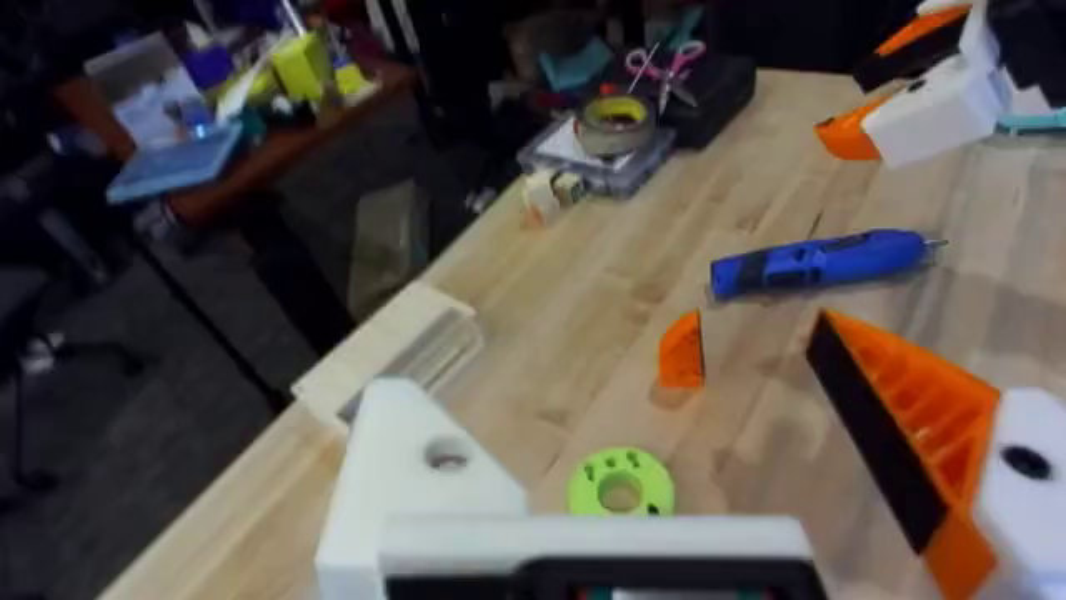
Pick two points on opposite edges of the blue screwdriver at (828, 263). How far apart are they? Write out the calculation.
Physical span ≈ 4.3 cm
Opposite edges: (825, 241), (832, 284)
Apparent span = √((832 − 825)² + (284 − 241)²) = 44 px
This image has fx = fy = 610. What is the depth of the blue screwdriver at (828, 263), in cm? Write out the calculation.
Depth = focal length × physical span / apparent span = 610 × 4.3 / 44 = 59.6 cm
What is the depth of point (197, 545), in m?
0.596
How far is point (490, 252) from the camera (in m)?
0.801
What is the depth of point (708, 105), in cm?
81.7
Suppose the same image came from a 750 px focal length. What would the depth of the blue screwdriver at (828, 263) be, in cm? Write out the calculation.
Depth = focal length × physical span / apparent span = 750 × 4.3 / 44 = 73.3 cm
